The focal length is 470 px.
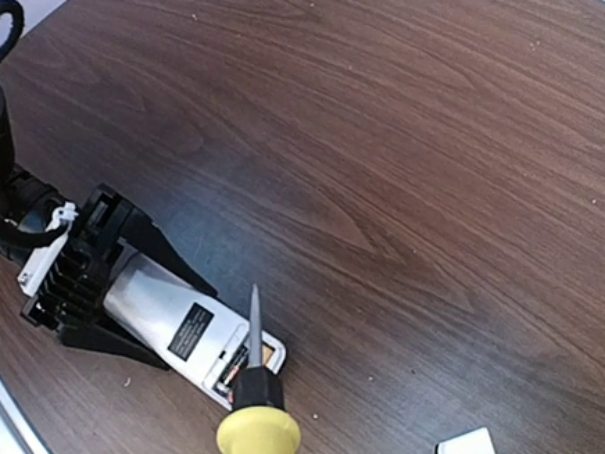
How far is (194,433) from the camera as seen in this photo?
28.5 cm

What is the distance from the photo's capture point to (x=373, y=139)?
38.2 cm

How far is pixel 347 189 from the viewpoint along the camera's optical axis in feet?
1.19

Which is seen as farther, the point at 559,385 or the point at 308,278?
the point at 308,278

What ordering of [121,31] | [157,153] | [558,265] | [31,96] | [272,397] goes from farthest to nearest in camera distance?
[121,31]
[31,96]
[157,153]
[558,265]
[272,397]

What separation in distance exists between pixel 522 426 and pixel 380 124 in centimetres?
25.9

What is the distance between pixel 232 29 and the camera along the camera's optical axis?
1.602ft

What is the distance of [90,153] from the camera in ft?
1.41

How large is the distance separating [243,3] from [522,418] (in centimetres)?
50.6

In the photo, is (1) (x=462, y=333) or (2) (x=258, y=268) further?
(2) (x=258, y=268)

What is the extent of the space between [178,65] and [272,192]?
206 millimetres

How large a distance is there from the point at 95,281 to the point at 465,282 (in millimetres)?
235

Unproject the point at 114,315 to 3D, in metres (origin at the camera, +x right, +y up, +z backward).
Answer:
(-0.125, -0.060, -0.294)

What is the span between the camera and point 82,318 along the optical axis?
198mm

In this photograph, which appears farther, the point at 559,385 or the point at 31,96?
the point at 31,96

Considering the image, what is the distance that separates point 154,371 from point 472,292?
0.745 ft

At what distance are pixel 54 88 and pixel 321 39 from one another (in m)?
0.32

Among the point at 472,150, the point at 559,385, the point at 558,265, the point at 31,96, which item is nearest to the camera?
the point at 559,385

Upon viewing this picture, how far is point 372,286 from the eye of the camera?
0.32 m

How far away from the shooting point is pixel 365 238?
340 millimetres

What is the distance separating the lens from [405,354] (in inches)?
11.56

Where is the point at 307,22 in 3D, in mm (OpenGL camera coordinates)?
(8, 218, -474)

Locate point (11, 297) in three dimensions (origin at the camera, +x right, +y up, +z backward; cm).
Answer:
(-25.6, -6.4, -35.9)
